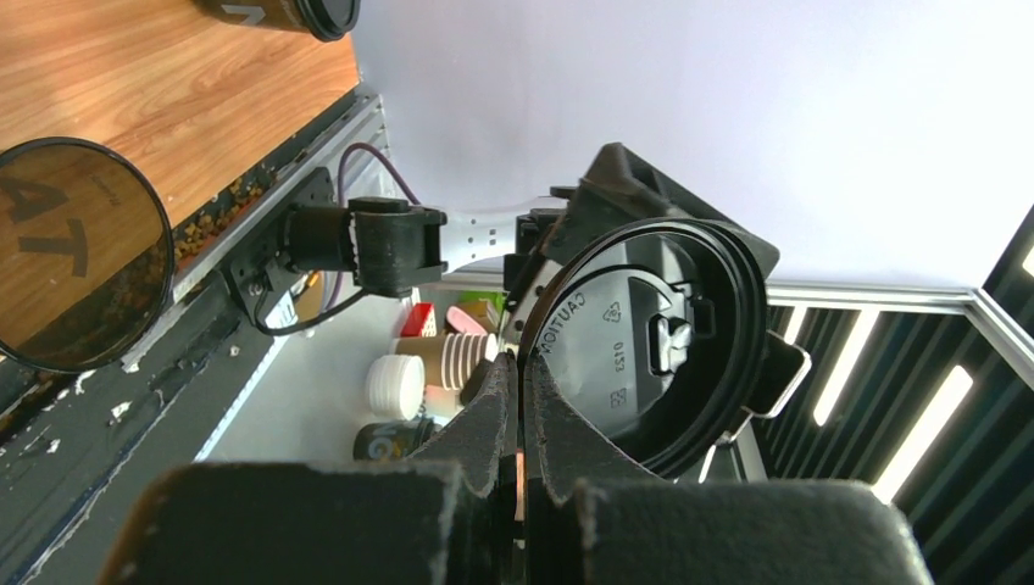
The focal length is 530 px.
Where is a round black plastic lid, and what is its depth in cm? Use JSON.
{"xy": [88, 267], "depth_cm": 24.1}
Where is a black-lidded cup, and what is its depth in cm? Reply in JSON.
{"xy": [328, 24], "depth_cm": 37.6}
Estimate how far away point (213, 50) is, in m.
0.40
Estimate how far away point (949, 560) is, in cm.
276.6
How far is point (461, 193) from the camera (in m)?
0.82
